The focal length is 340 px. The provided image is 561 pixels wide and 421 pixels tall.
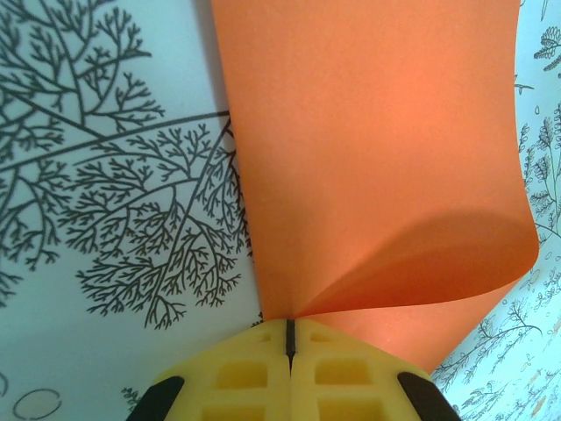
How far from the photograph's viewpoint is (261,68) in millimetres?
65

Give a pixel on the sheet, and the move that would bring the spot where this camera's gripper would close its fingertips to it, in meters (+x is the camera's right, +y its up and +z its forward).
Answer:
(368, 132), offset (0.019, 0.054, -0.009)

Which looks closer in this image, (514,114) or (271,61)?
(271,61)

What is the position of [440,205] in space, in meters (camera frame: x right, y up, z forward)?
(0.051, 0.002, 0.110)

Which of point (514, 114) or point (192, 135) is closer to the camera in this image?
point (192, 135)

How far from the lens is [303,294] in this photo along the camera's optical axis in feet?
0.298

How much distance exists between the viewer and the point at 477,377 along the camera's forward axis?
19.0 centimetres

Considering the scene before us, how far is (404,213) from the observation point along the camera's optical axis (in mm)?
103

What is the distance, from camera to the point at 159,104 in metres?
0.059

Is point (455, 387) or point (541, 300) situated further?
point (541, 300)

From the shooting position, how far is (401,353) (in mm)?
122

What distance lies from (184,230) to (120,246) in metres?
0.012

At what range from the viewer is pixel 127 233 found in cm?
6.4

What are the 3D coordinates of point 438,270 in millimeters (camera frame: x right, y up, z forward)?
(54, -21, 118)

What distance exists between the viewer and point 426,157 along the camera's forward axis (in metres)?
0.100

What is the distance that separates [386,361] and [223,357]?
0.033 meters

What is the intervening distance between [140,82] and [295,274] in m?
0.056
